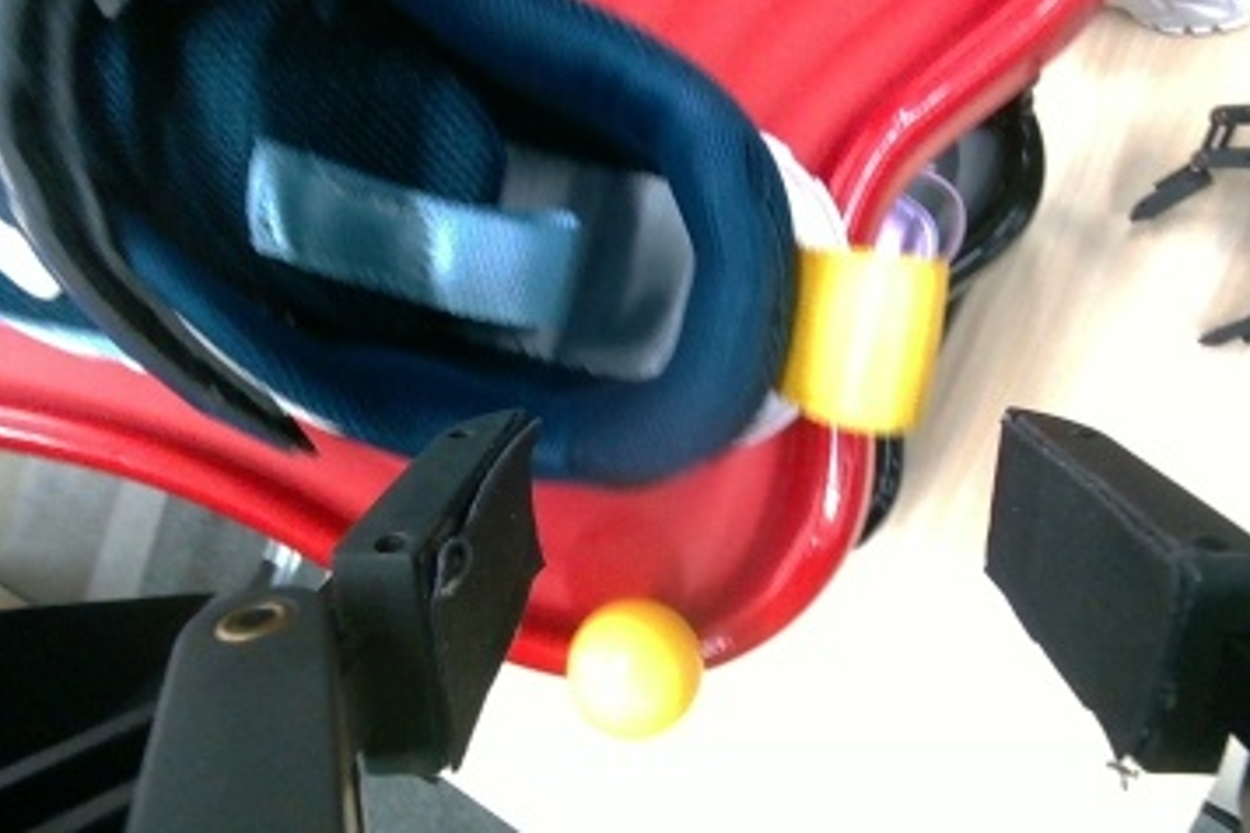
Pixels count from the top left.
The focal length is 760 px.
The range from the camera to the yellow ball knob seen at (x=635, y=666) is 16.4cm.
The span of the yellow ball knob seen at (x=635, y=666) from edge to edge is 3.0cm.
